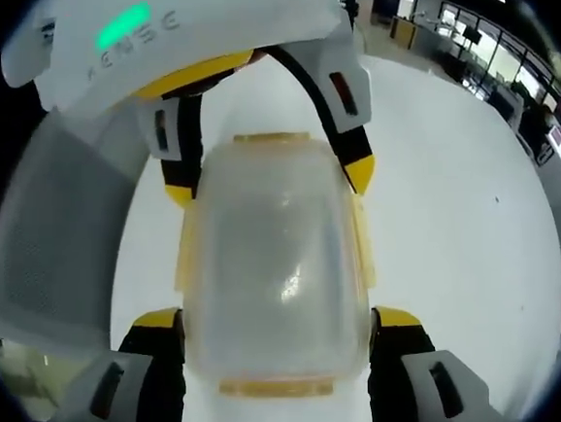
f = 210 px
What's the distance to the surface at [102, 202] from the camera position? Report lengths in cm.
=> 21.2
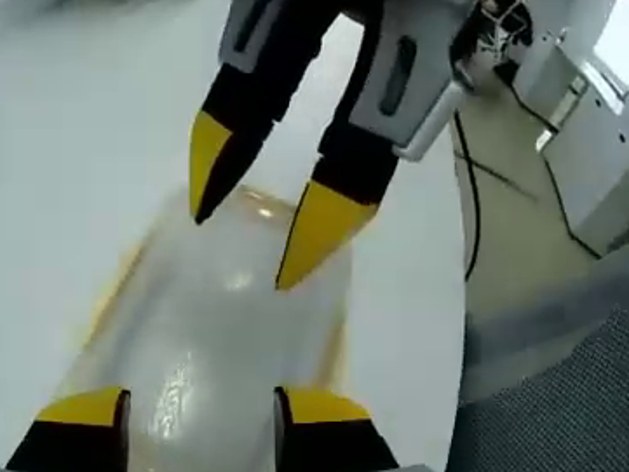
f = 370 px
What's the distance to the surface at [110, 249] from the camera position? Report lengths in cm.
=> 23.2
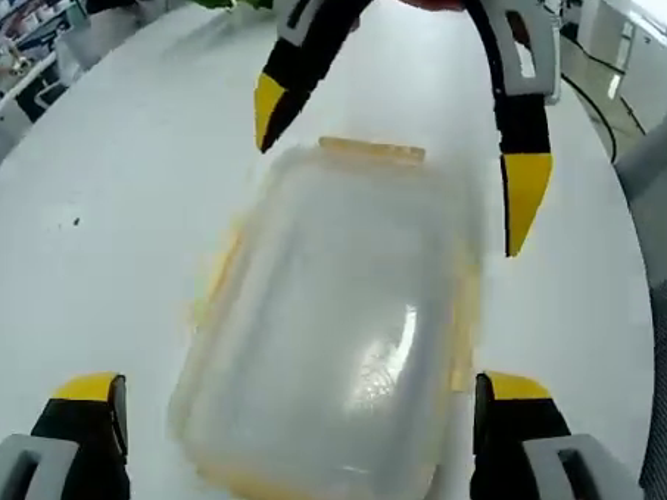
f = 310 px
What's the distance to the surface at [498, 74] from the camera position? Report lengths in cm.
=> 9.7
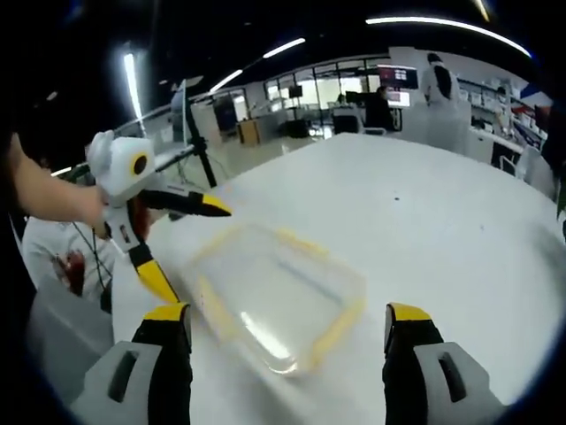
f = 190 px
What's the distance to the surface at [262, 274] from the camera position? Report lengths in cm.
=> 26.3
